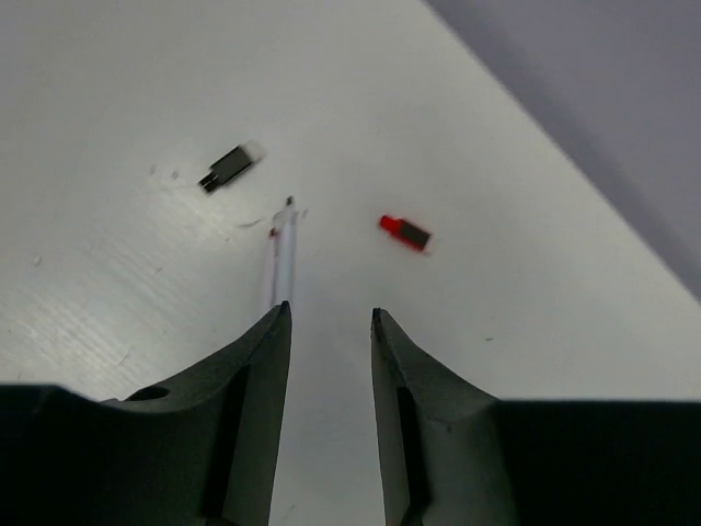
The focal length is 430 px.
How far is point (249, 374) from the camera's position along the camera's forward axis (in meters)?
0.088

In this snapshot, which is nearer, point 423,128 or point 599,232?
point 423,128

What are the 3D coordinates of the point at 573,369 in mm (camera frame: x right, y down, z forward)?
(171, 79, 324)

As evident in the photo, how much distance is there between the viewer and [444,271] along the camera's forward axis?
0.972ft

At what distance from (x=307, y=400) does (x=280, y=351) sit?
185mm

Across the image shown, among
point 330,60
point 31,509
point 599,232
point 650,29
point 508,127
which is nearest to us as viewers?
point 31,509

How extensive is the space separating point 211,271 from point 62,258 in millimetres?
82

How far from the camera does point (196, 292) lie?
25.8cm

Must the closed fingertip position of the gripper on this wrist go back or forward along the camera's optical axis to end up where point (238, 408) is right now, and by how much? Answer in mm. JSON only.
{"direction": "back", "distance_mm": 77}

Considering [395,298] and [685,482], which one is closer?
[685,482]

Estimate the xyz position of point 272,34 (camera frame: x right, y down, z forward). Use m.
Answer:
(-0.048, -0.144, 0.265)

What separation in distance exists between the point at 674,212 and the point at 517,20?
0.177 m

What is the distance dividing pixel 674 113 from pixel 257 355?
0.918 ft

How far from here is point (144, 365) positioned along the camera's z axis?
252 millimetres

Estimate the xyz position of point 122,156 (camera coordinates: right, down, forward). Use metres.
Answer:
(-0.131, -0.064, 0.247)

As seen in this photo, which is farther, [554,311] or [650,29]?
[554,311]

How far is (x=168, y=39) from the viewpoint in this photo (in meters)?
0.251

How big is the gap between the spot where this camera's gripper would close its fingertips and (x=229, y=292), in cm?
13.2

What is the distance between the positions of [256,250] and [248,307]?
1.40 inches

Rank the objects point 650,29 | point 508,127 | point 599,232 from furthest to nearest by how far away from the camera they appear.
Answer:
point 599,232 > point 508,127 > point 650,29

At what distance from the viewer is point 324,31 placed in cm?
27.2

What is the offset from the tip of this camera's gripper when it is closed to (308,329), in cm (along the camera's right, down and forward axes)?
(-2.0, 2.3, 12.6)

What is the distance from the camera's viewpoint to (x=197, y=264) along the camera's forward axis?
0.258 metres

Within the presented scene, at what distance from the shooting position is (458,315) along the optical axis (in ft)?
0.984

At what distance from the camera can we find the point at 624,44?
234mm

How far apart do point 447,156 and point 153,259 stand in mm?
201

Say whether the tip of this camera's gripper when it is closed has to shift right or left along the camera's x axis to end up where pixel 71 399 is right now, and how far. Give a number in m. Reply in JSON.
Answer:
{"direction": "left", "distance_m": 0.016}
